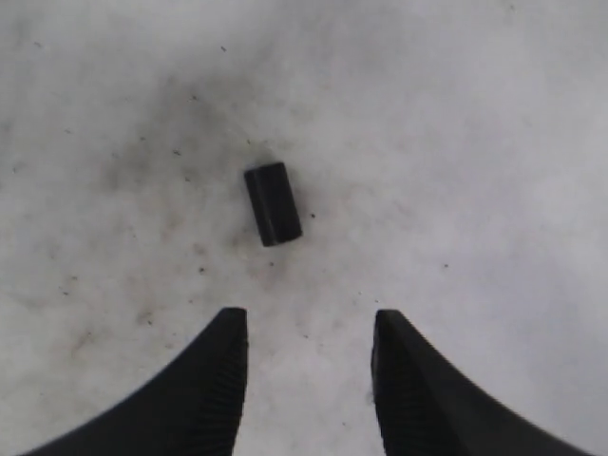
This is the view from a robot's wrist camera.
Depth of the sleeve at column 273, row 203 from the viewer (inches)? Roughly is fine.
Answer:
8 in
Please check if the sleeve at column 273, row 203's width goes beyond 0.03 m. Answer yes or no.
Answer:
no
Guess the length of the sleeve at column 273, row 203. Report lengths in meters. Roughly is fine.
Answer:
0.03 m
